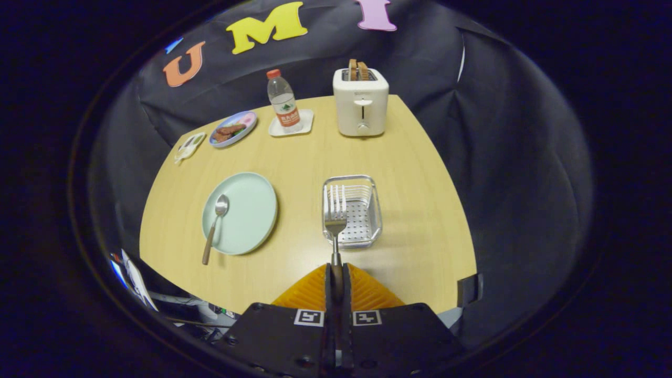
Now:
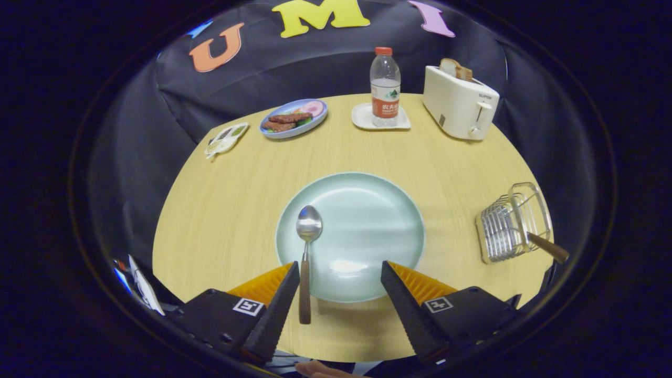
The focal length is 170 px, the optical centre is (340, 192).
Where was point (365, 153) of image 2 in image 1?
[266, 157]
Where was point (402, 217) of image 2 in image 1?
[270, 202]
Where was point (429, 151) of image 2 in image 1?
[316, 151]
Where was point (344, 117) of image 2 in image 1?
[265, 126]
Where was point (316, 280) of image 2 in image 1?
[221, 241]
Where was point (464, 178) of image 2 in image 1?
[338, 172]
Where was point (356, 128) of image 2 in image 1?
[270, 136]
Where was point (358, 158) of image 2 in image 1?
[261, 161]
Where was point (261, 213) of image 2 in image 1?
[202, 201]
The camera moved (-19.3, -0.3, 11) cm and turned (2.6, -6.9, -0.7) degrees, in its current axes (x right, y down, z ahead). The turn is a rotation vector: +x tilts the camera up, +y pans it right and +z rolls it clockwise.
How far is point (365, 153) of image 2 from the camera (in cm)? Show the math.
Same point in image 1: (266, 157)
Lens distortion: too large to triangulate
Depth by eye ≈ 32.6 cm
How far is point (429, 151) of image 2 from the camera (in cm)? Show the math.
Same point in image 1: (316, 151)
Lens distortion: too large to triangulate
Depth by eye ≈ 30.6 cm
